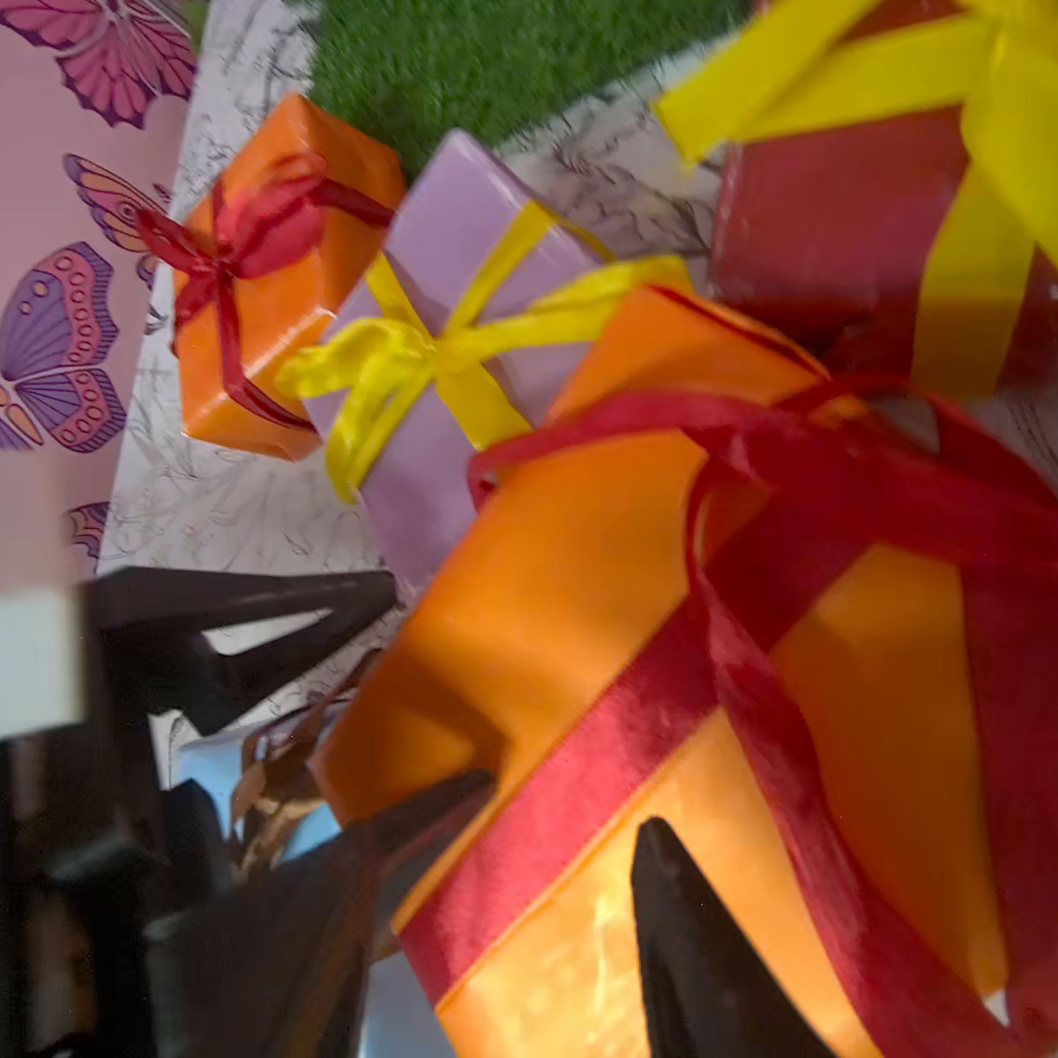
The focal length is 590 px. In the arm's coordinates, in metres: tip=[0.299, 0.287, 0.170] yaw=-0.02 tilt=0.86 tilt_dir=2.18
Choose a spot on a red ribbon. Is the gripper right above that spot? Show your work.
Red ribbon: at (1047, 651)
Where the gripper would land: (630, 794)
Error right in the picture ≈ 0.075 m
Error up in the picture ≈ 0.031 m
Picture right, in the arm's axes = (cos(yaw), sin(yaw)) = (cos(-0.02), sin(-0.02)) = (1.000, -0.020)
Picture up, in the arm's axes = (-sin(yaw), cos(yaw)) = (0.020, 1.000)
Move = error right × picture right + error up × picture up = 0.075 × (1.000, -0.020) + 0.031 × (0.020, 1.000) = (0.076, 0.029) m
New position = tip + move = (0.299, 0.287) + (0.076, 0.029) = (0.375, 0.316) m
Distance to move = √(0.076² + 0.029²) = 0.081 m
Lined up (within 0.02 m)? 0.081 ≥ 0.02, so no
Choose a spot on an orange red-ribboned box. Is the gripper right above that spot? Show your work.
Orange red-ribboned box: at (988, 696)
Where the gripper would land: (630, 794)
Error right in the picture ≈ 0.067 m
Error up in the picture ≈ 0.023 m
Picture right, in the arm's axes = (cos(yaw), sin(yaw)) = (cos(-0.02), sin(-0.02)) = (1.000, -0.020)
Picture up, in the arm's axes = (-sin(yaw), cos(yaw)) = (0.020, 1.000)
Move = error right × picture right + error up × picture up = 0.067 × (1.000, -0.020) + 0.023 × (0.020, 1.000) = (0.067, 0.022) m
New position = tip + move = (0.299, 0.287) + (0.067, 0.022) = (0.366, 0.309) m
Distance to move = √(0.067² + 0.022²) = 0.071 m
Lined up (within 0.02 m)? 0.071 ≥ 0.02, so no
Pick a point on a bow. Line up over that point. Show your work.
Bow: at (383, 358)
Where the gripper would land: (630, 794)
Error right in the picture ≈ -0.103 m
Error up in the picture ≈ 0.133 m
Picture right, in the arm's axes = (cos(yaw), sin(yaw)) = (cos(-0.02), sin(-0.02)) = (1.000, -0.020)
Picture up, in the arm's axes = (-sin(yaw), cos(yaw)) = (0.020, 1.000)
Move = error right × picture right + error up × picture up = -0.103 × (1.000, -0.020) + 0.133 × (0.020, 1.000) = (-0.100, 0.135) m
New position = tip + move = (0.299, 0.287) + (-0.100, 0.135) = (0.199, 0.422) m
Distance to move = √((-0.100)² + 0.135²) = 0.168 m
Already lined up (within 0.02 m)? 0.168 ≥ 0.02, so no
